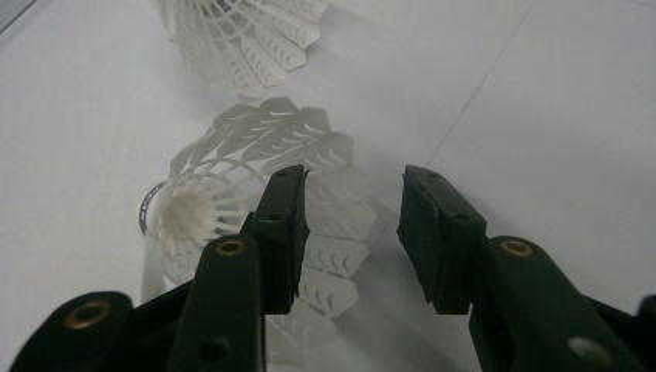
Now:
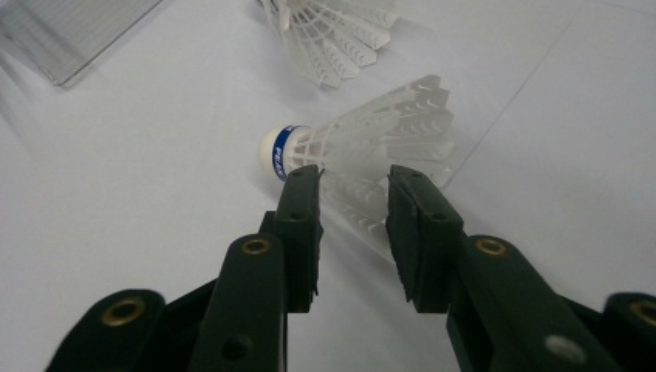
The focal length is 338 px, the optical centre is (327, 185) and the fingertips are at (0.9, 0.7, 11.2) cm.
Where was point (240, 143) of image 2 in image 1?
[147, 173]
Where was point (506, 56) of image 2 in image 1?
[458, 52]
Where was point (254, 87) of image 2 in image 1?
[162, 100]
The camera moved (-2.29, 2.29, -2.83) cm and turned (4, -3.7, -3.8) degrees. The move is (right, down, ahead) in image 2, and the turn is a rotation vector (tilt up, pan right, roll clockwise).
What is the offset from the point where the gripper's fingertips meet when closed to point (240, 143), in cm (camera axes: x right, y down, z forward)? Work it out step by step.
Match in image 1: (147, 173)
Lens distortion: small
With the camera's turn undone = (147, 173) rotated by (-4, 3.7, 3.8) degrees = (175, 186)
Disparity in x = 175 - 240 = -65 px
Pixels from centre = 175 - 327 = -152 px
Depth = (focal length × move right - pixels from centre × move ahead) / disparity = (338 × (-2.29) - (-152) × (-2.83)) / (-65) = (-774.02 - 430.16) / (-65) = -1204.18 / (-65) = 18.5 cm
Right of the camera = (x - centre x) × depth / focal length = (240 - 327) × 18.5 / 338 = -4.8 cm
Down from the camera = (y - centre y) × depth / focal length = (143 - 185) × 18.5 / 338 = -2.3 cm
Offset = (right, down, depth) - fingertips = (-4.8, -2.3, 18.5) - (0.9, 0.7, 11.2) = (-5.7, -3.0, 7.3) cm
Is that point where the fingertips would close? no
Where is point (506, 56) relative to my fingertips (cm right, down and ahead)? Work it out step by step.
Match in image 1: (458, 52)
Lens distortion: small
With the camera's turn undone = (458, 52) rotated by (-4, 3.7, 3.8) degrees = (488, 85)
Disparity in y = 85 - 56 = 29 px
Pixels from centre = 85 - 185 = -100 px
Depth = (focal length × move down - pixels from centre × move ahead) / disparity = (338 × 2.29 - (-100) × (-2.83)) / 29 = (774.02 - 283) / 29 = 491.02 / 29 = 16.9 cm
Right of the camera ≈ 9.1 cm
Down from the camera ≈ -6.5 cm
Offset = (right, down, depth) - fingertips = (9.1, -6.5, 16.9) - (0.9, 0.7, 11.2) = (8.2, -7.2, 5.7) cm
Is that point where the fingertips would close? no
